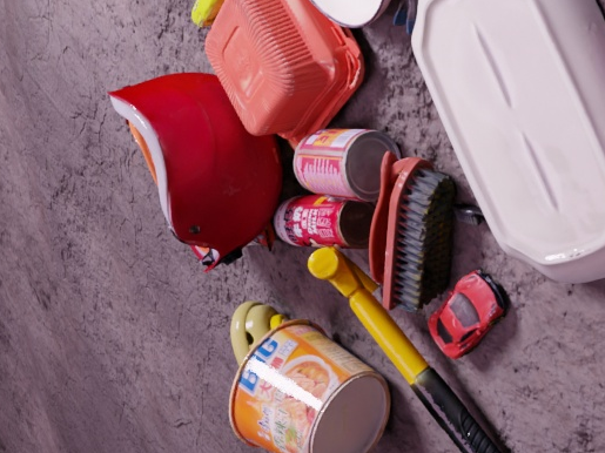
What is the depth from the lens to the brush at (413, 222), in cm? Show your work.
Edge pixels: (422, 158), (405, 311)
True span across the line of sight ≈ 13.8 cm
Span in pixels = √((422 − 405)² + (311 − 158)²) = 154 px
Focal length ≈ 1080 px
Depth = focal length × true span / span in pixels = 1080 × 13.8 / 154 = 96.8 cm
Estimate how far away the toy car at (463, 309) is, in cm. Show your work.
Edge pixels: (499, 284), (440, 349)
True span across the line of sight ≈ 7.9 cm
Span in pixels = √((499 − 440)² + (349 − 284)²) = 88 px
Depth = focal length × true span / span in pixels = 1080 × 7.9 / 88 = 97.0 cm
